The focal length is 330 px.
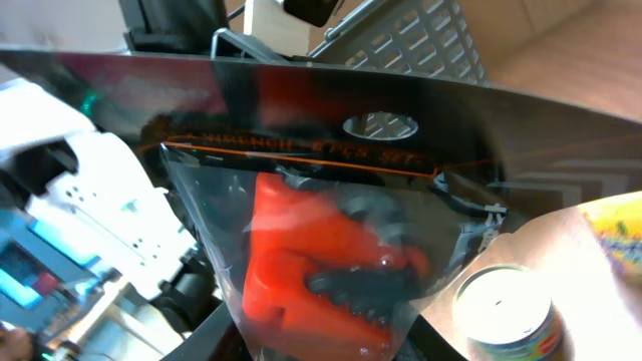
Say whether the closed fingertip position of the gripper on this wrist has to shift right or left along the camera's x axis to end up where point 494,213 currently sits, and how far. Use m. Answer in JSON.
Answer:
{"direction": "right", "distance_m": 0.040}

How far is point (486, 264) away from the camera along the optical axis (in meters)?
0.345

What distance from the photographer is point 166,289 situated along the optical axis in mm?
445

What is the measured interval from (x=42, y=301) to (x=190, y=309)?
5.650 feet

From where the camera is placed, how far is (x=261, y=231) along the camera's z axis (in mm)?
73

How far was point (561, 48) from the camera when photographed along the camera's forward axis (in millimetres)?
581

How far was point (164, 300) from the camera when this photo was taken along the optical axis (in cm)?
43.5

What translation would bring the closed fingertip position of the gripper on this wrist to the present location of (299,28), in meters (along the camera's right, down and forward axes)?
(-0.011, -0.129, 0.107)

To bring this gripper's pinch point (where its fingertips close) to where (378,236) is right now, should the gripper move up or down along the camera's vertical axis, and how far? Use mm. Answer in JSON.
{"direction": "up", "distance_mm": 22}

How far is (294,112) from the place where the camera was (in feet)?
0.214

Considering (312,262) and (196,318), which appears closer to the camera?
(312,262)

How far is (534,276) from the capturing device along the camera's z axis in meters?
0.269

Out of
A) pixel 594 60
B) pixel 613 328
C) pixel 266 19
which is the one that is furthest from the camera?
pixel 594 60

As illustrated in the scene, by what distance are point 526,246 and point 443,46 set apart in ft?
0.815

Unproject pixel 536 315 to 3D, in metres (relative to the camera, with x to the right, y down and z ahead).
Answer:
(0.165, 0.102, 0.243)

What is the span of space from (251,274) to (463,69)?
427mm

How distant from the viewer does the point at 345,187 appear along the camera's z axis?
0.073 meters

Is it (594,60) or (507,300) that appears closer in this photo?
(507,300)

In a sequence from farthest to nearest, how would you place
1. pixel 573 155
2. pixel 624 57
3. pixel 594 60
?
1. pixel 594 60
2. pixel 624 57
3. pixel 573 155

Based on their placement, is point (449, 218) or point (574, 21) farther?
point (574, 21)

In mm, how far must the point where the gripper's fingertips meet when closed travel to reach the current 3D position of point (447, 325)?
282

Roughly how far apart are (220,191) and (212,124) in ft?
0.049

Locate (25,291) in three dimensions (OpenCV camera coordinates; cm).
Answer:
(-144.5, 55.3, 159.7)

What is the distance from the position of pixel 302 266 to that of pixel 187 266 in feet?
1.506

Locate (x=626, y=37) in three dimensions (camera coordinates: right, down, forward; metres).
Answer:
(0.464, -0.214, 0.486)

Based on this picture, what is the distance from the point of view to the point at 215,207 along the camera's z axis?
74 mm

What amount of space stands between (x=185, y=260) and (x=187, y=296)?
5.2 centimetres
